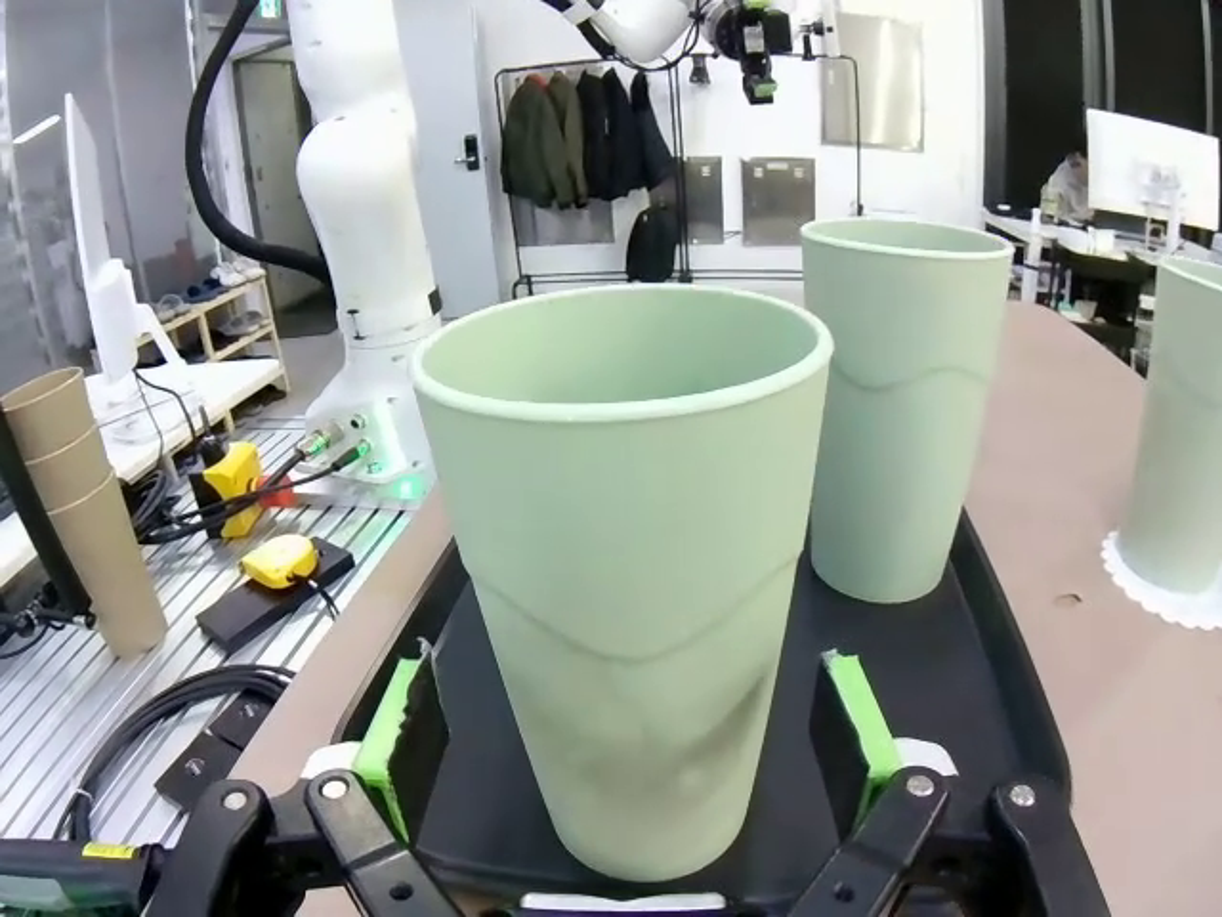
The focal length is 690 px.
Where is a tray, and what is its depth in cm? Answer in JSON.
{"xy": [948, 663], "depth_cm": 25.5}
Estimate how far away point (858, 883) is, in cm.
7.4
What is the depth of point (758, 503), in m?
0.12
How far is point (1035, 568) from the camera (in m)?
0.30
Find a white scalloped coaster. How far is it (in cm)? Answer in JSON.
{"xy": [1198, 612], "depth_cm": 25.2}
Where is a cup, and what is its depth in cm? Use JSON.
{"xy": [625, 430], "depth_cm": 10.4}
